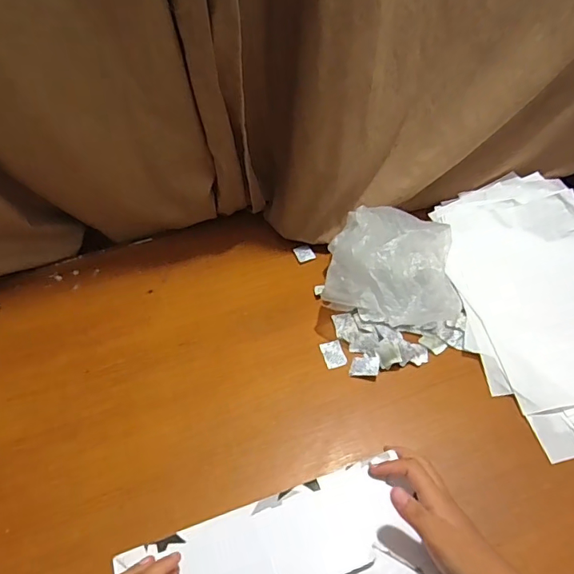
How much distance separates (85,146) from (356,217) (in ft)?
1.269

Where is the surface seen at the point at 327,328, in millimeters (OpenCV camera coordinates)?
(59, 62, 706)

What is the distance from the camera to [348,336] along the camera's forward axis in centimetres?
69.5

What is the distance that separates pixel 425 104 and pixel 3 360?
71.0 centimetres

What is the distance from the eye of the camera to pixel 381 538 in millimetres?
434

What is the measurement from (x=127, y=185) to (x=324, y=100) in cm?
31.2

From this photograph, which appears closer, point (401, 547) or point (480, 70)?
point (401, 547)

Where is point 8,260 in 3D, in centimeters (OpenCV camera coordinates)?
(-43.8, -4.2, 75.4)

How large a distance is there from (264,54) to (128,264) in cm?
39.6

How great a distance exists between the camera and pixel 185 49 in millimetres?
577

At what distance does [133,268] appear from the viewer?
0.797m

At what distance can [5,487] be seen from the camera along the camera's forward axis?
56.8 centimetres

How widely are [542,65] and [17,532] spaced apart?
0.924m

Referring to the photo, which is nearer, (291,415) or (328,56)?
(328,56)

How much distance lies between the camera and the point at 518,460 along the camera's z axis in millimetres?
573

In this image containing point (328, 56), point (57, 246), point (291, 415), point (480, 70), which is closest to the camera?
point (328, 56)

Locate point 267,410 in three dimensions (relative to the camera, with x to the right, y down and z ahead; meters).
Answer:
(-0.026, 0.164, 0.638)

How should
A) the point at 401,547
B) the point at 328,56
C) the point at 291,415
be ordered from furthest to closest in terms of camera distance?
the point at 291,415, the point at 328,56, the point at 401,547

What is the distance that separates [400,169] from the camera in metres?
0.741

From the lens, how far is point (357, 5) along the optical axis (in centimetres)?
53.0

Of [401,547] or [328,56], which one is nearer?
[401,547]

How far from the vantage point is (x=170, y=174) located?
28.05 inches

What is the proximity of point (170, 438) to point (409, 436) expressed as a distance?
0.998 feet
